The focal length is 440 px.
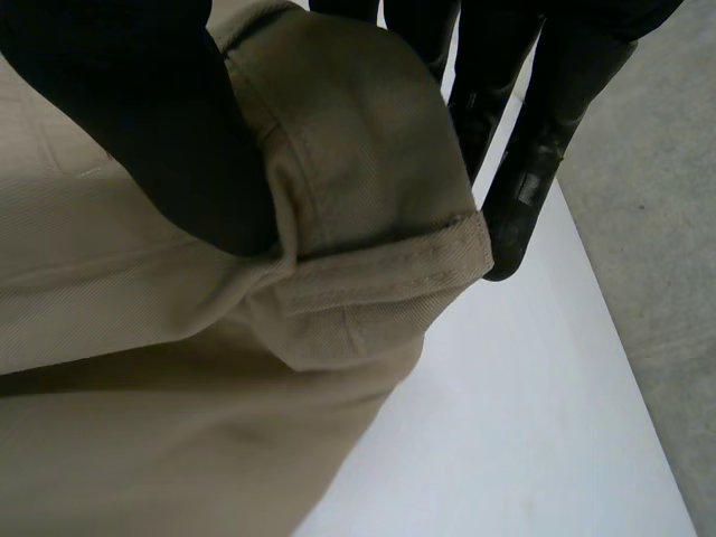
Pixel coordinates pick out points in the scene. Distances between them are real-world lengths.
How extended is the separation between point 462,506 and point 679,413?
0.443 metres

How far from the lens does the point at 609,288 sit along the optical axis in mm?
680

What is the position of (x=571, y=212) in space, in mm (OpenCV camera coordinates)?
(381, -93, 769)

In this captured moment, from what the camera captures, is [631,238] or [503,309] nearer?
[503,309]

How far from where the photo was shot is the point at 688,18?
714 millimetres

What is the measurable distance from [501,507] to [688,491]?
38.5 cm

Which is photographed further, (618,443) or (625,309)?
(625,309)

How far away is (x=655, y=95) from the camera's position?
717 millimetres

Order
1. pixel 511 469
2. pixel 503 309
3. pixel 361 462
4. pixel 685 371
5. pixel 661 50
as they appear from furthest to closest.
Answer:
pixel 661 50 → pixel 685 371 → pixel 503 309 → pixel 511 469 → pixel 361 462

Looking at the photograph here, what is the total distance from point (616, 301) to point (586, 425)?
0.284m

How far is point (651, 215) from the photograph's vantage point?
663mm

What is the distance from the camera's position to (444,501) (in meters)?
0.277

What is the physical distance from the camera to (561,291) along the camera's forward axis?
0.581 metres

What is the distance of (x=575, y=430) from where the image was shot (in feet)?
1.430

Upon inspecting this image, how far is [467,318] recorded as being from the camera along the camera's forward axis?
1.307 feet

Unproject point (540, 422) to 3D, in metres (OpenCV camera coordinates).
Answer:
(0.170, 0.143, 0.399)

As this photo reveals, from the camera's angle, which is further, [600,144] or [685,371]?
[600,144]

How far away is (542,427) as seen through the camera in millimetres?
396

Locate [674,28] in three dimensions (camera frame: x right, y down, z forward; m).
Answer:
(0.533, -0.394, 0.728)

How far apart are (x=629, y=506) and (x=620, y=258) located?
1.228ft

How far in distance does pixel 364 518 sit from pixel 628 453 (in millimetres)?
405

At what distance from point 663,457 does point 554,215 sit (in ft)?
1.206

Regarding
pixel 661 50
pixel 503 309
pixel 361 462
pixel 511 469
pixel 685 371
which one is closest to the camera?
pixel 361 462
